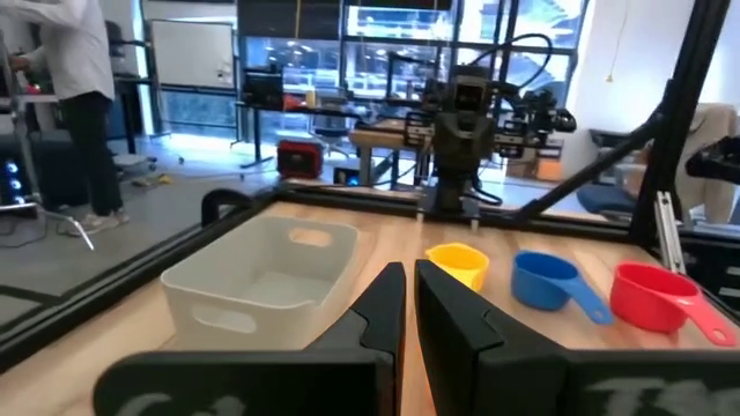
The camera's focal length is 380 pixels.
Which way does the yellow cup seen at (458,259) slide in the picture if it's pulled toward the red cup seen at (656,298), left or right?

right

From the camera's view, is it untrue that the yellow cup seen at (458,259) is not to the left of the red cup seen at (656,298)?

yes

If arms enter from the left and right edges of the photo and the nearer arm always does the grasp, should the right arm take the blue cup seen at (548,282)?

yes

